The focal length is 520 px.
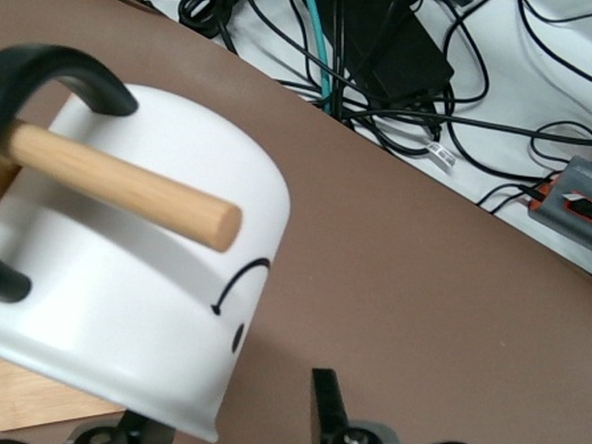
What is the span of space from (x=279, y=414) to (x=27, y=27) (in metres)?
0.412

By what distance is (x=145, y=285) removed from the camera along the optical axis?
123mm

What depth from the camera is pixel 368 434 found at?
0.388 ft

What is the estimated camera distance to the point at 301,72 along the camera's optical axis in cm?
52.6

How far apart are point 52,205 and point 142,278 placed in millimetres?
28

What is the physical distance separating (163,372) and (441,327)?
367mm

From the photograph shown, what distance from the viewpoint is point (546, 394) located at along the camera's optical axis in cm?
45.3

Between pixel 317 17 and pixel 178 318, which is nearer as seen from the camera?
pixel 178 318

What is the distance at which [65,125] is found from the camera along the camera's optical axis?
13.3 centimetres

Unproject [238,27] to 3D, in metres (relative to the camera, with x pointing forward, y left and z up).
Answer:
(0.526, 0.060, 0.201)

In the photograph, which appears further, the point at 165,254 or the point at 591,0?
the point at 591,0

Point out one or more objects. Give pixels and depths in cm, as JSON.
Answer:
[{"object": "peg", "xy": [130, 185], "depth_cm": 9.7}]

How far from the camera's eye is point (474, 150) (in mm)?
537

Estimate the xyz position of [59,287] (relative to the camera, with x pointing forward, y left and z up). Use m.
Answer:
(0.116, 0.054, -0.015)

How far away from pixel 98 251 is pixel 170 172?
0.087 feet

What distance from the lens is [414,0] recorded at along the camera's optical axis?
554 mm

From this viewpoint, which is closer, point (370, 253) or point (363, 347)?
point (363, 347)

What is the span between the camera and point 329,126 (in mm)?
493
